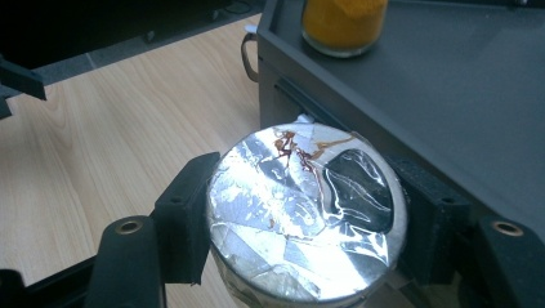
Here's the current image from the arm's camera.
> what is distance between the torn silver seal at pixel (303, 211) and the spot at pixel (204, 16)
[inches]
72.2 in
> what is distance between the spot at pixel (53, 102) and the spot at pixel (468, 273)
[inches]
18.4 in
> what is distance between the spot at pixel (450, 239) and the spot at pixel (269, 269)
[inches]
1.8 in
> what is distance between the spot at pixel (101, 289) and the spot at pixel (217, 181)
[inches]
1.4 in
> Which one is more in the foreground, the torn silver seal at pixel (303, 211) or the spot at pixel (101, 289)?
the spot at pixel (101, 289)
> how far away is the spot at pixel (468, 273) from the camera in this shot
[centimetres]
6.4 cm
